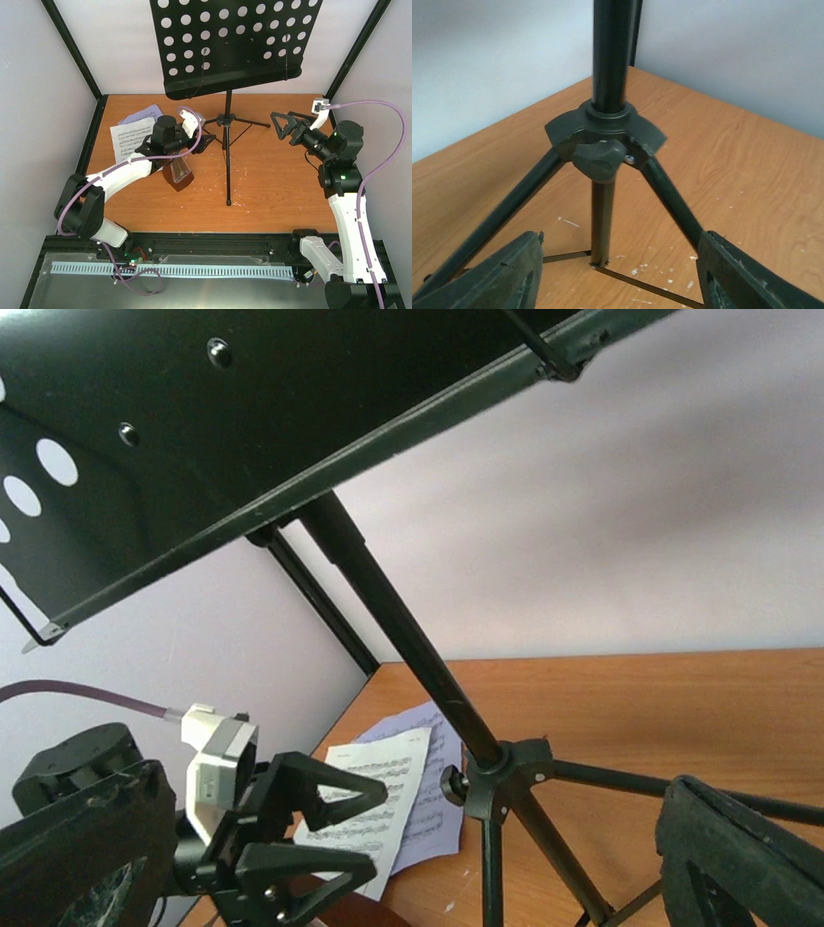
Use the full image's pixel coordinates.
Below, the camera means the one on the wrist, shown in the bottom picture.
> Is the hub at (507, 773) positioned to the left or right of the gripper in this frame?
right
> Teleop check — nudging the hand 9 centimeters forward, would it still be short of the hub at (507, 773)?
yes
